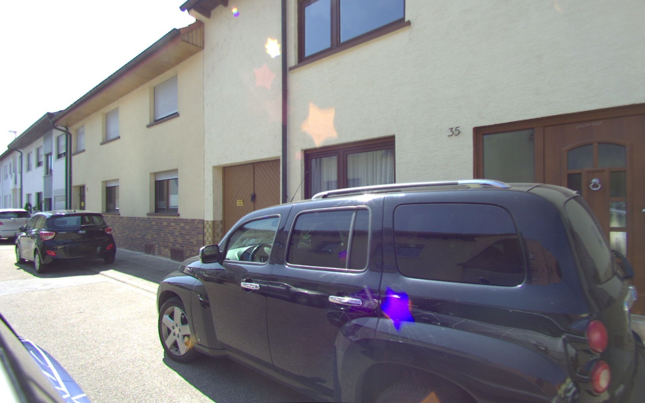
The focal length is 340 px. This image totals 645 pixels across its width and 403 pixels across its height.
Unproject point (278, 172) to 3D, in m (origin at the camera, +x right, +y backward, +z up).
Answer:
(-0.83, -7.07, 0.58)

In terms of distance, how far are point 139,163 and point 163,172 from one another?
139 cm

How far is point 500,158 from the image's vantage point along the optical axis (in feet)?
13.7

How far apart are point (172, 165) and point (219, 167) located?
82.3 inches

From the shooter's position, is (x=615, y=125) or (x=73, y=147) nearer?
(x=615, y=125)

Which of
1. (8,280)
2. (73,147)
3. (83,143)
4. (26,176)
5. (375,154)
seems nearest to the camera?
(375,154)

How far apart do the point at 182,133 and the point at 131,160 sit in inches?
143

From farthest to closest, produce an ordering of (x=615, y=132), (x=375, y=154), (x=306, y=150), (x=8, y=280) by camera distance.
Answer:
(x=8, y=280) > (x=306, y=150) > (x=375, y=154) > (x=615, y=132)

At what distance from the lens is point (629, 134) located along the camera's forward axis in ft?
11.1

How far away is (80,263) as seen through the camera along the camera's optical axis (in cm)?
946

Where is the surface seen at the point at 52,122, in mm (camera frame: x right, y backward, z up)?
(-12641, -15969, 3608)

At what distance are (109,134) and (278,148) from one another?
1029 cm

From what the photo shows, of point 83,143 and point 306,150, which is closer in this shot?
point 306,150

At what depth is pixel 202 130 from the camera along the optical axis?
859 cm

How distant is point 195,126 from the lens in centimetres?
882

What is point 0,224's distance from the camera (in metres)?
15.3

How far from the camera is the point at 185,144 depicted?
911 centimetres

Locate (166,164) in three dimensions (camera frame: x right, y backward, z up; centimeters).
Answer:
(-443, -986, 103)

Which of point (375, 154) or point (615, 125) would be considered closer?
point (615, 125)

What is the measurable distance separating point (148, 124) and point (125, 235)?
3.99m

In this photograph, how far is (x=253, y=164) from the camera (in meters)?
7.60

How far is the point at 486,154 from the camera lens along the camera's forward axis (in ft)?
14.0

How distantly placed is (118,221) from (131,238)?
1.35 m
